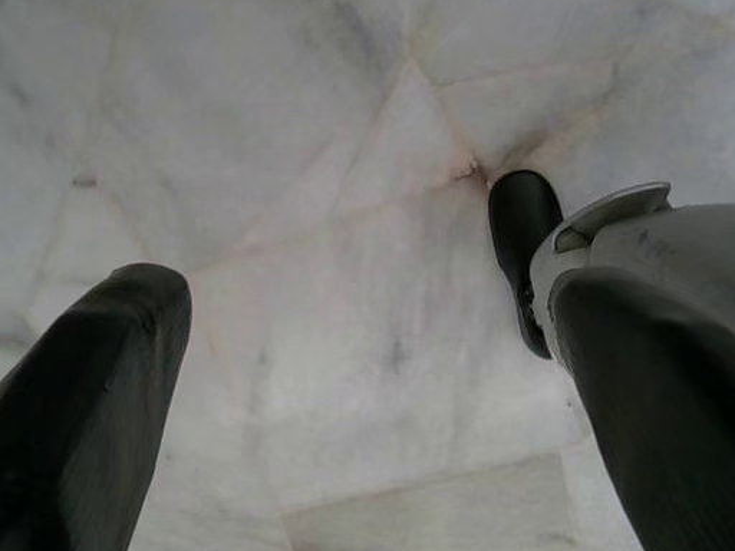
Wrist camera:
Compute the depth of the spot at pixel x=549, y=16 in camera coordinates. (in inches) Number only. 22.4
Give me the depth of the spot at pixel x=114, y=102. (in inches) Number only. 25.4
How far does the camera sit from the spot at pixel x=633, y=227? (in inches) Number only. 10.9
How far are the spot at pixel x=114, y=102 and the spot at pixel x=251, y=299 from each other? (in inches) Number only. 10.9
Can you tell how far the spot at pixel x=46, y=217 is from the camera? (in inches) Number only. 27.2
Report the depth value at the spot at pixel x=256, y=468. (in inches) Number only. 28.1
